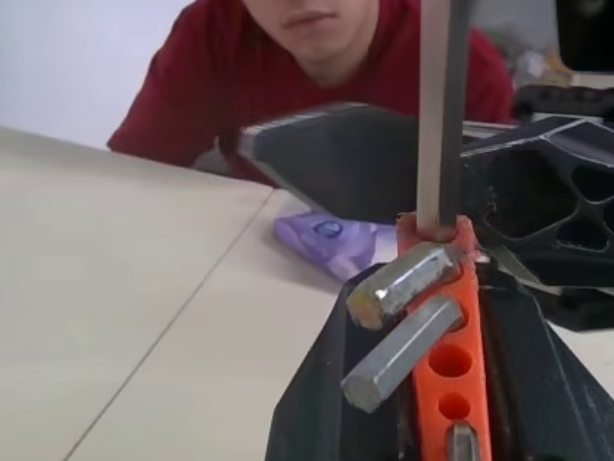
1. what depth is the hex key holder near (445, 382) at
about 6.4 cm
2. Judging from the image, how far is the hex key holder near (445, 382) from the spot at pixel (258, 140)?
about 5.4 cm
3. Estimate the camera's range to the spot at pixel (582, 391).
about 6.3 cm
